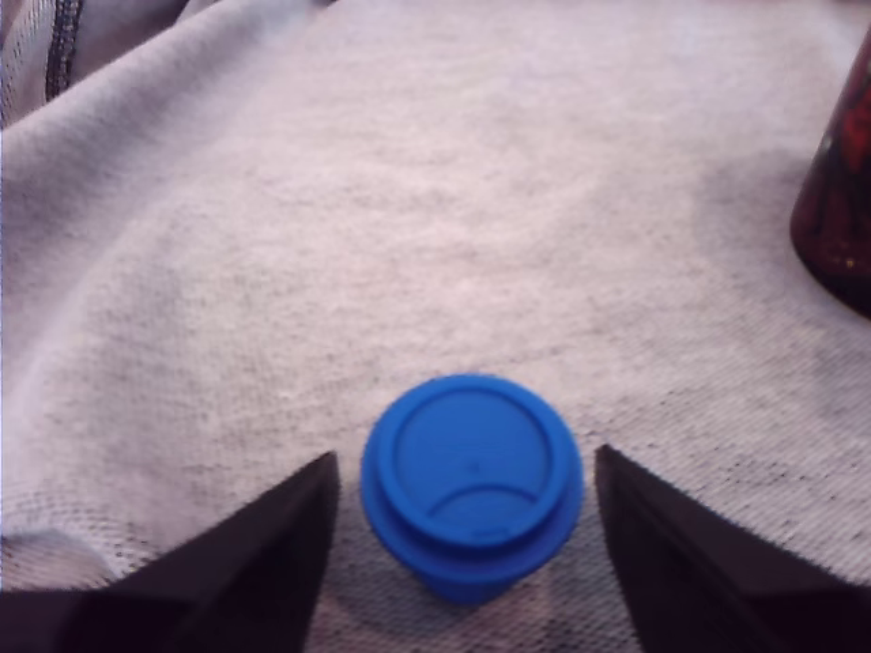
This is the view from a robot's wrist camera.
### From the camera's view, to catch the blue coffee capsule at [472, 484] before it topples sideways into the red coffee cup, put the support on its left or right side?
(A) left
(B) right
B

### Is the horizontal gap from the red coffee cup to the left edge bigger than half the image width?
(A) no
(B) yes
B

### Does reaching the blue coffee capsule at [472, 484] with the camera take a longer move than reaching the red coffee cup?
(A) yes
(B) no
B

